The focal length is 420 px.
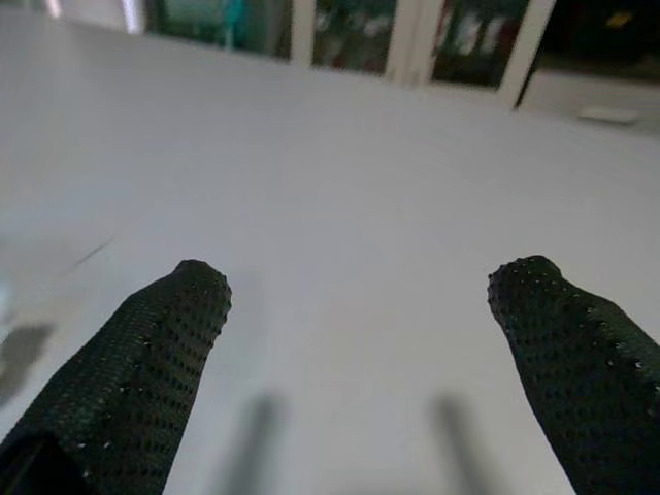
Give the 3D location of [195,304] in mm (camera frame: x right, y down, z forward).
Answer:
(-26, 12, 80)

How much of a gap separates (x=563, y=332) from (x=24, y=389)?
8.10 inches

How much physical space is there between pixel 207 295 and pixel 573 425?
2.88 inches

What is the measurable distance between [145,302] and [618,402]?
8.1 centimetres

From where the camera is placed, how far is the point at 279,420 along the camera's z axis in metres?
0.176

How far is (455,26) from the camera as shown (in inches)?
39.60

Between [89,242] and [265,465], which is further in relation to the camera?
[89,242]

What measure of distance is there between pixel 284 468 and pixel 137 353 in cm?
12.0

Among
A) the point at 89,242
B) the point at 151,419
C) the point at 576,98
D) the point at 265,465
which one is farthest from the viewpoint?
the point at 576,98

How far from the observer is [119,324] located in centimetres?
7.2

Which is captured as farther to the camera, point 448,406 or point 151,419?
point 448,406

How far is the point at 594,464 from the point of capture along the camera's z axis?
6.9 centimetres

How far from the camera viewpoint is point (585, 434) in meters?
0.071

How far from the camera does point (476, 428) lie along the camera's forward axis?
7.11 inches

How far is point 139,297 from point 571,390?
82 mm

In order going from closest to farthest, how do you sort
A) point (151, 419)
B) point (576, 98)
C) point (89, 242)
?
point (151, 419)
point (89, 242)
point (576, 98)

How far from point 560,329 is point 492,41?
43.82 inches

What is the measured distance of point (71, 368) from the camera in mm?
62

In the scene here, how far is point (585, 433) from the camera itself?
0.233 feet

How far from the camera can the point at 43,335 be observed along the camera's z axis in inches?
7.75

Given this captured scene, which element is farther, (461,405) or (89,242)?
(89,242)

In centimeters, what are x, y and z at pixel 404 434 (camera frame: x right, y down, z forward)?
(3.2, 8.3, 17.7)

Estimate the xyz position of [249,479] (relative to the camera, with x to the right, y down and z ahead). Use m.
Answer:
(-0.031, 0.091, 0.158)
